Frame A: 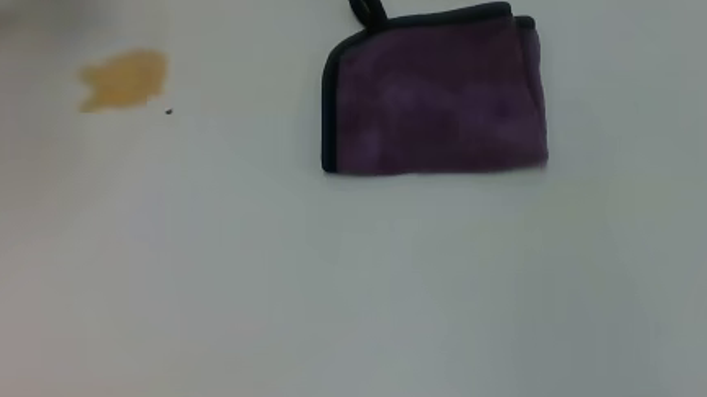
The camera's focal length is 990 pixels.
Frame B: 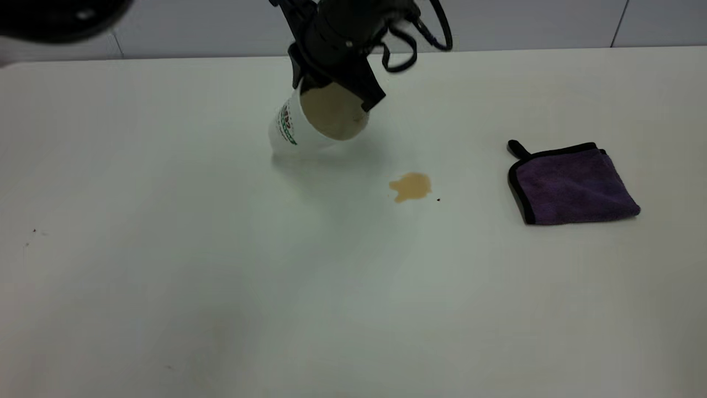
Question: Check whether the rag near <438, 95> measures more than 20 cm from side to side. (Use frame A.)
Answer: No

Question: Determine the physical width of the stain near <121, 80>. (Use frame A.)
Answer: 4.8 cm

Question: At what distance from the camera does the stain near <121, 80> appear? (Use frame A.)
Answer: 59.5 cm

